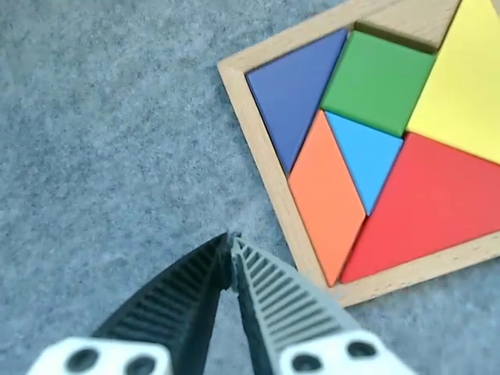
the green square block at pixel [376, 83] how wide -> 3.4 cm.
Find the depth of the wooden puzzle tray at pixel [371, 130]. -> 14.4 cm.
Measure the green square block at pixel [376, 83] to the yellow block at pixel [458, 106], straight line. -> 3.2 cm.
